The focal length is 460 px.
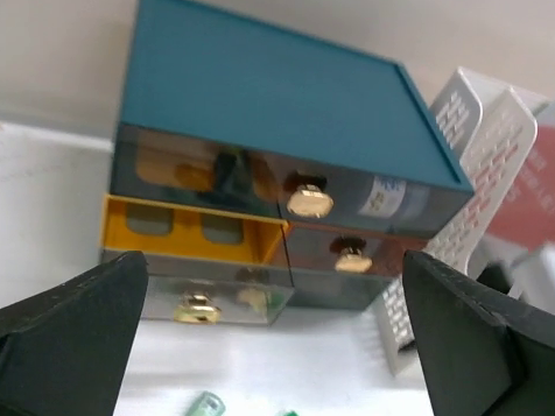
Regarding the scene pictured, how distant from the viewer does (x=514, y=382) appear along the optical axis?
0.07 m

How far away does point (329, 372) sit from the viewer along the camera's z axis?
1.688ft

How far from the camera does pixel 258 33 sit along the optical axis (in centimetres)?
49.2

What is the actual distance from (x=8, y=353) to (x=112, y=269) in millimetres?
47

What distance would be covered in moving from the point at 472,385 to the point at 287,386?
42.5cm

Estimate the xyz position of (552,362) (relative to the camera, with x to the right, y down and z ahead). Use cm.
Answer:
(3.9, 2.2, 6.3)

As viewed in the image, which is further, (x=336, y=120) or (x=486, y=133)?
(x=486, y=133)

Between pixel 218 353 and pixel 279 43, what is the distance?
0.34m

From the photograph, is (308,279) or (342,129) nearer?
(342,129)

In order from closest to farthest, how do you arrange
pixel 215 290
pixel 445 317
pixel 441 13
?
pixel 445 317 → pixel 215 290 → pixel 441 13

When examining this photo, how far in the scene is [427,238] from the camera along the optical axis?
1.572 ft

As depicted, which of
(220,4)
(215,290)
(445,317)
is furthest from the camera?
(220,4)

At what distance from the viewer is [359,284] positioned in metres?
0.53

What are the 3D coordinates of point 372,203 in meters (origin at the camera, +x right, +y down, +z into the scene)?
(0.089, -0.004, 0.426)

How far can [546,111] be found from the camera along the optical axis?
1.858ft

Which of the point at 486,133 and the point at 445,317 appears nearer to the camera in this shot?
the point at 445,317

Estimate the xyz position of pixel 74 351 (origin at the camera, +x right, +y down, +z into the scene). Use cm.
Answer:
(-4.5, 3.2, 10.1)

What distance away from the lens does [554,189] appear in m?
0.54

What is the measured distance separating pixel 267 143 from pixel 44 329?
0.29 meters

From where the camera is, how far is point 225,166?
36.7cm

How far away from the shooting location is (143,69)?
0.37 metres

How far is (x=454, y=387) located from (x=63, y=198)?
1.755 ft

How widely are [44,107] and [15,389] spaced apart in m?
0.63
